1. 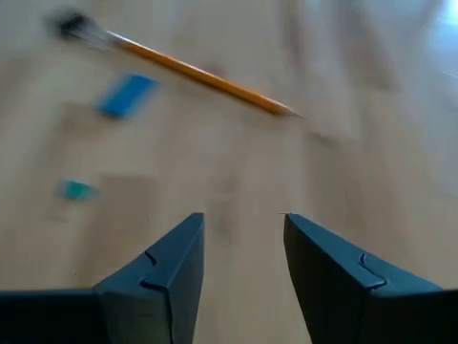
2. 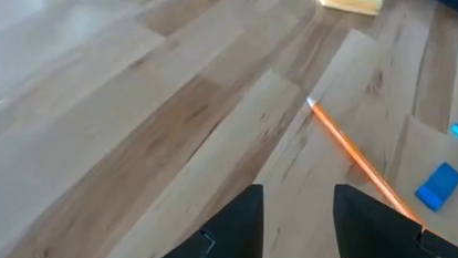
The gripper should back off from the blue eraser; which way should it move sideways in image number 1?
Right.
